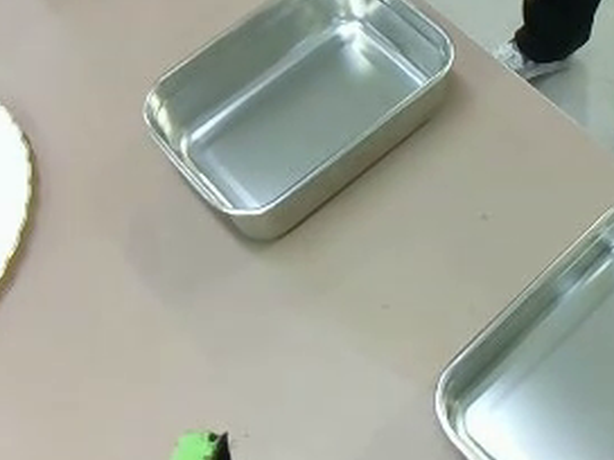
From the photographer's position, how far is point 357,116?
0.55 metres

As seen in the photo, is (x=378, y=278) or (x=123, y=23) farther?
(x=123, y=23)

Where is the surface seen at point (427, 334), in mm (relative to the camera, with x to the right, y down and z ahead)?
(71, 63, 481)

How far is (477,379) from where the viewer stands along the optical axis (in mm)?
447

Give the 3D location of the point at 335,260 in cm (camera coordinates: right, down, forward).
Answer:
(1.7, 1.9, 51.2)

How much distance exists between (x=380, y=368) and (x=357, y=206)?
0.11 meters

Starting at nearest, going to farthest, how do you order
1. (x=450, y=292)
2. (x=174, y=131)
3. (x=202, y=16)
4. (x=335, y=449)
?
1. (x=335, y=449)
2. (x=450, y=292)
3. (x=174, y=131)
4. (x=202, y=16)

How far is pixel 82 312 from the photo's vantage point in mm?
522

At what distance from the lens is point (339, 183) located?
0.51 metres

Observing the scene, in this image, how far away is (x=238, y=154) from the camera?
1.822ft

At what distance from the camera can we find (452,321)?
1.581 feet

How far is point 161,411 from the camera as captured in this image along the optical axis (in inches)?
19.11

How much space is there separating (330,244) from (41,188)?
0.714ft

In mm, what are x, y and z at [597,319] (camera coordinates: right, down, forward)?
(173, 54, 464)

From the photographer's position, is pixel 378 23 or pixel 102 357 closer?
pixel 102 357

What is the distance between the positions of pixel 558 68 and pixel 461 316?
1.25 metres

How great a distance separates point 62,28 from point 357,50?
0.25 meters

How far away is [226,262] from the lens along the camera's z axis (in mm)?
522

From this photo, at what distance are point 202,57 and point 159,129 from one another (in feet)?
0.19

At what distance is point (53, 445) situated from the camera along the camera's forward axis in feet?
1.60

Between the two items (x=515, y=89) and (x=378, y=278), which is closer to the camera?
(x=378, y=278)

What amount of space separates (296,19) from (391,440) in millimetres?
294

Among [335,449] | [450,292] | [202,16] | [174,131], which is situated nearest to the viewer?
[335,449]
